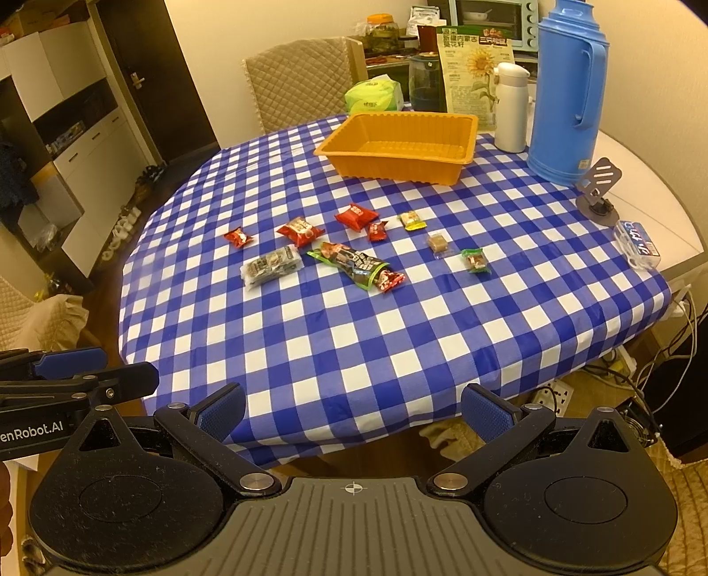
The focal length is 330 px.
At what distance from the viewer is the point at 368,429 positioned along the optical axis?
1.100 ft

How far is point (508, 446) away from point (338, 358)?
298mm

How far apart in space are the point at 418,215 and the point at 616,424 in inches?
17.91

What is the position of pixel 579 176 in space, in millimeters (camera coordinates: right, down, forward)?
(409, -235, 462)

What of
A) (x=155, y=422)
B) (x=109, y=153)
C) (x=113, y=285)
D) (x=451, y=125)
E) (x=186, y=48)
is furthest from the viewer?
(x=109, y=153)

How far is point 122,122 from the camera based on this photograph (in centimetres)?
217.7

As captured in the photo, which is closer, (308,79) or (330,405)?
(330,405)

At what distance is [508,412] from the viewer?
0.302ft

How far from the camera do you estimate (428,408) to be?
33.0cm

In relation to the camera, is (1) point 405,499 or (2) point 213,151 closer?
(1) point 405,499

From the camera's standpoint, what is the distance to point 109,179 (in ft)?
6.679

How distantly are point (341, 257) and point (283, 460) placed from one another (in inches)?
10.50

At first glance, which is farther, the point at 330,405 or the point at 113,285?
the point at 113,285

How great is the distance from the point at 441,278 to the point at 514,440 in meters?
0.345

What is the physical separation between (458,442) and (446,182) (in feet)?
1.722

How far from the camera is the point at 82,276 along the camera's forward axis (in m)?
1.705

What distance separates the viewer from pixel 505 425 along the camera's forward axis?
9.1 cm

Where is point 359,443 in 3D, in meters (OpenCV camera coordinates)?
(0.007, 0.157, 0.359)

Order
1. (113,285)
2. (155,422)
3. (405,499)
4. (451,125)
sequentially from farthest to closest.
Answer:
(113,285) > (451,125) > (155,422) > (405,499)

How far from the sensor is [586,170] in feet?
1.496

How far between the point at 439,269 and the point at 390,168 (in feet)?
0.728

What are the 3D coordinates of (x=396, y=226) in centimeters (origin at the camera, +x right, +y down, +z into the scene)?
(6.3, -11.8, 47.6)

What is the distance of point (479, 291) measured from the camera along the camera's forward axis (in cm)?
38.1
